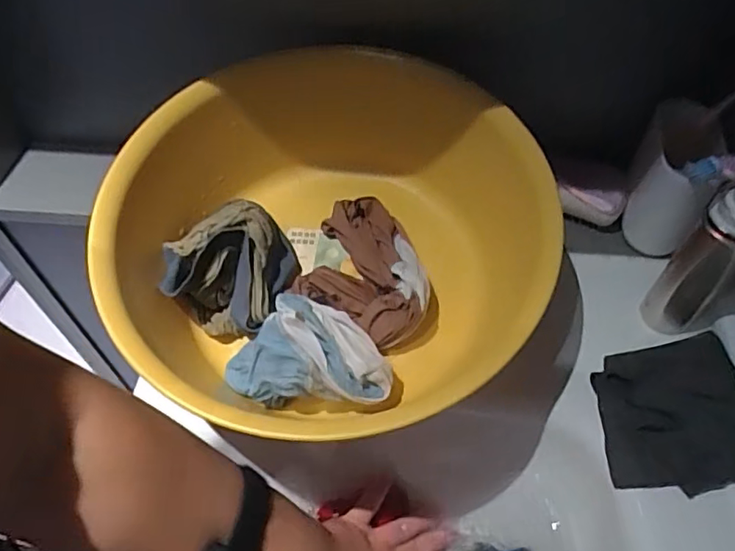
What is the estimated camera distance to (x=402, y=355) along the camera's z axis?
46.4cm

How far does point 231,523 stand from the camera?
31.3 cm

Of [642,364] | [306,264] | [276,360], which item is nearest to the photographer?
[276,360]

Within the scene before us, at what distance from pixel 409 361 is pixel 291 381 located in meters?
0.10

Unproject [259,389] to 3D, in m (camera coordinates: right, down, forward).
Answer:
(-0.080, 0.084, 0.414)

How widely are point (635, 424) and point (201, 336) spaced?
354 millimetres

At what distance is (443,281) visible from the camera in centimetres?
49.4

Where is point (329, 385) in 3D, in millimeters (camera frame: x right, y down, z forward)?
(-28, 80, 409)

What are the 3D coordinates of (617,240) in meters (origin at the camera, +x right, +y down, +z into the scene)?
(0.242, -0.034, 0.540)

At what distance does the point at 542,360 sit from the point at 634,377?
70 mm

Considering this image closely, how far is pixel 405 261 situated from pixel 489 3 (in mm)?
227

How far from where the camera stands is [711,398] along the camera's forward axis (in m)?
0.42

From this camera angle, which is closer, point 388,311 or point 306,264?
point 388,311

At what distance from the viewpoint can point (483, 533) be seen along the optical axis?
47.0 cm

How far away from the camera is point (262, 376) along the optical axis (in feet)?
1.34

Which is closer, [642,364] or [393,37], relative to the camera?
[642,364]

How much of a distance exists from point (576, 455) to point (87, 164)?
1.914 feet

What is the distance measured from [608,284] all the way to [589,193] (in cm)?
8.6

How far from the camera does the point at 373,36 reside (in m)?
0.51

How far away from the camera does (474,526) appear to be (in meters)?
0.47

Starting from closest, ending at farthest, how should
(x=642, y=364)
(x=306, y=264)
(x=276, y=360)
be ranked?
(x=276, y=360) < (x=642, y=364) < (x=306, y=264)

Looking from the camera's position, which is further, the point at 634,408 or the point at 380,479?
the point at 380,479

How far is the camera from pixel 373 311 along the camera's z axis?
450 millimetres
